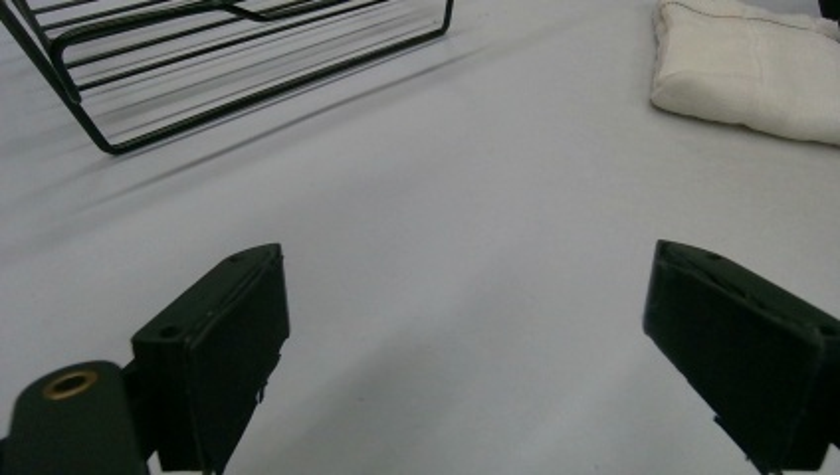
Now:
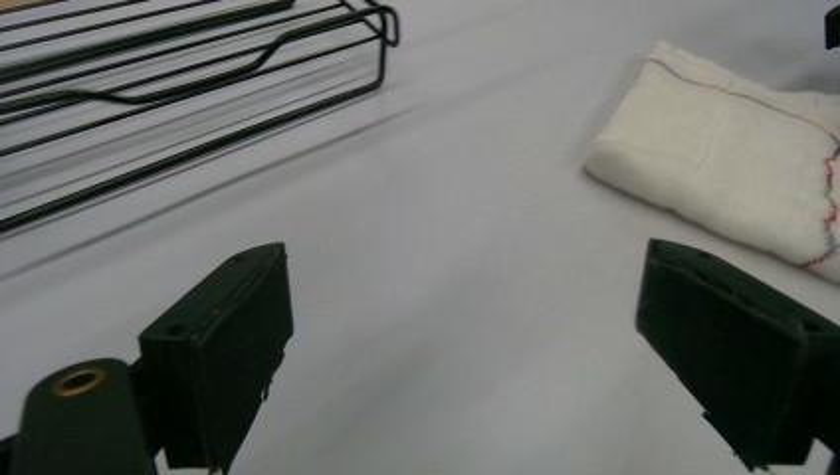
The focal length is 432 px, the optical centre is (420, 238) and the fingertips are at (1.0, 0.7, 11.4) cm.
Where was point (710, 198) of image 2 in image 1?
[781, 105]
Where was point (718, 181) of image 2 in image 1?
[782, 88]
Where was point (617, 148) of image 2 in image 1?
[687, 77]
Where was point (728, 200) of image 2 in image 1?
[796, 104]
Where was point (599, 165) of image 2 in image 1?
[671, 95]
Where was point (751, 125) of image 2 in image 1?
[782, 40]
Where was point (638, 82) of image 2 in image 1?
[672, 22]
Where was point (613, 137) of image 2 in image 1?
[677, 69]
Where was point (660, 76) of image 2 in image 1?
[686, 14]
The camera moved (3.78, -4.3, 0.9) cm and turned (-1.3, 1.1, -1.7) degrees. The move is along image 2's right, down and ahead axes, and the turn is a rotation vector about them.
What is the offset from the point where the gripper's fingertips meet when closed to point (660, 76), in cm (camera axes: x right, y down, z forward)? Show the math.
Same point in image 1: (686, 14)
Lens distortion: small
Without the rotation = (686, 14) rotated by (1.3, -1.1, 1.7) degrees = (684, 12)
Disparity in y = 12 - 76 = -64 px
Pixels from centre = 12 - 238 = -226 px
Depth = (focal length × move down - pixels from centre × move ahead) / disparity = (432 × (-4.3) - (-226) × 0.9) / (-64) = (-1857.6 - (-203.4)) / (-64) = -1654.2 / (-64) = 25.8 cm
Right of the camera ≈ 14.5 cm
Down from the camera ≈ -9.8 cm
From the fingertips = (right, down, depth) - fingertips = (14.5, -9.8, 25.8) - (1.0, 0.7, 11.4) = (13.5, -10.5, 14.4) cm
Would closing now pinch that exact spot? no
